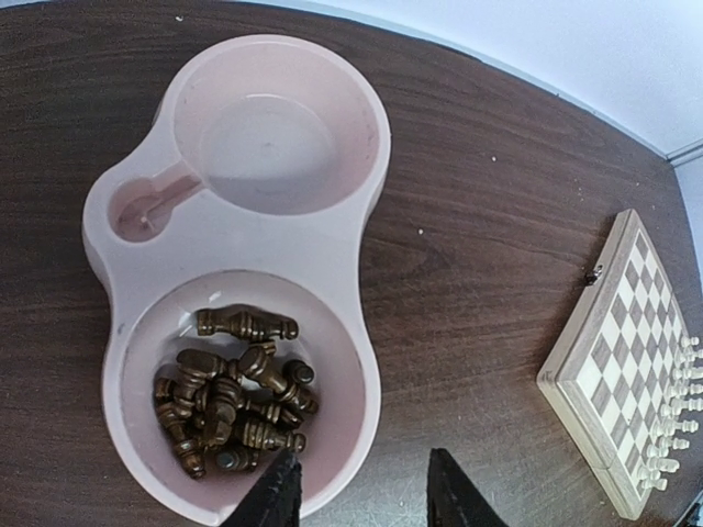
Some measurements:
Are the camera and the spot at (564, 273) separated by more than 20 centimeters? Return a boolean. true
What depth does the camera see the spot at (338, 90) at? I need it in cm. about 22.7 centimeters
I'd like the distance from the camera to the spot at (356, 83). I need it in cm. about 22.0 centimeters
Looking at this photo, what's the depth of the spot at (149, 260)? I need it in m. about 0.153 meters
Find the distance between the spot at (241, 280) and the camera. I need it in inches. about 7.0 inches
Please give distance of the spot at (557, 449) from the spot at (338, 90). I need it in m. about 0.359 meters
